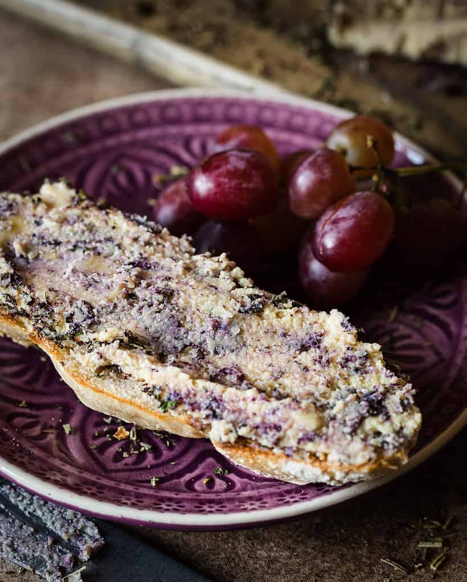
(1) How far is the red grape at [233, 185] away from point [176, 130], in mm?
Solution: The distance from the red grape at [233, 185] to point [176, 130] is 76 millimeters.
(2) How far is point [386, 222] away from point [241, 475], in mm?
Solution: The distance from point [386, 222] to point [241, 475] is 78 millimeters.
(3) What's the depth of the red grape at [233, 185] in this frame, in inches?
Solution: Looking through the camera, the red grape at [233, 185] is about 11.2 inches away.
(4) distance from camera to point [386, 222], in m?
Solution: Seen from the camera, point [386, 222] lies at a depth of 0.282 meters.
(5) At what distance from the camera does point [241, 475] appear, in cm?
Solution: The depth of point [241, 475] is 26.3 centimeters.
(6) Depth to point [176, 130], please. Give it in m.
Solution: Point [176, 130] appears at a camera distance of 0.354 meters.
